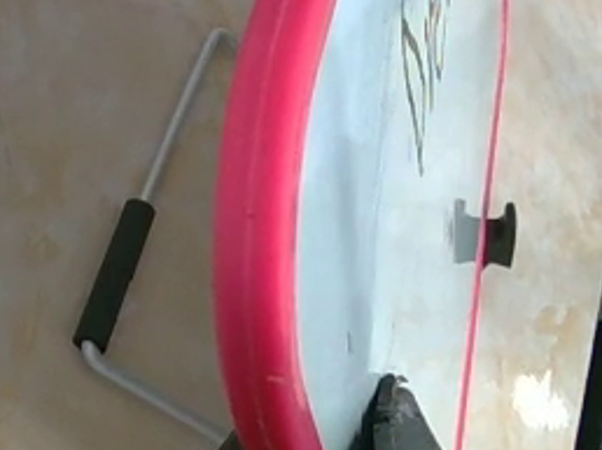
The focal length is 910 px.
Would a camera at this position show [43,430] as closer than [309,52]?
No

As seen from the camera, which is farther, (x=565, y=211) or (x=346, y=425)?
(x=565, y=211)

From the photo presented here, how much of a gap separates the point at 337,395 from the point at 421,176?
0.075m

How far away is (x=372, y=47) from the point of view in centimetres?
11.3

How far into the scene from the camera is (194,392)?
0.288 m

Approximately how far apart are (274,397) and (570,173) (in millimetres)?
499

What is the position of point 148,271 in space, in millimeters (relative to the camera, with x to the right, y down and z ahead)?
(-48, 15, 291)

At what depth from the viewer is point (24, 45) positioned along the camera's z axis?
285mm

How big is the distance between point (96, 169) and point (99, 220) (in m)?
0.017

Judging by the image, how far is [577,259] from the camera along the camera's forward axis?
51.8 centimetres

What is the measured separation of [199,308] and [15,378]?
72 millimetres

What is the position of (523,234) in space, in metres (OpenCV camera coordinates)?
(0.118, 0.005, 0.481)

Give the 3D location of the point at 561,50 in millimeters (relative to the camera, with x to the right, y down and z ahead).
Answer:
(169, -113, 595)

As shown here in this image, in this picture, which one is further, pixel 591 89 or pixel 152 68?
pixel 591 89

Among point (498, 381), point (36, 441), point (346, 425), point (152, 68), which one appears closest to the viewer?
point (346, 425)

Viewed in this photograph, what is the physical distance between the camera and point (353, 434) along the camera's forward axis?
111 mm

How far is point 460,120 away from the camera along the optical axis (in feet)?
0.773

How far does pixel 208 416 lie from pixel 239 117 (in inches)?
8.95

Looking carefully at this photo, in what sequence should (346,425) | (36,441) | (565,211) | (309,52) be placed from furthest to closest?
(565,211), (36,441), (346,425), (309,52)

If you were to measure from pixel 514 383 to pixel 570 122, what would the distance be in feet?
0.688

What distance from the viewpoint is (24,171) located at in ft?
0.889

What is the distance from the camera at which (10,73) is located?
27.8 centimetres

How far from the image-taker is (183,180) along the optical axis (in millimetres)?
314
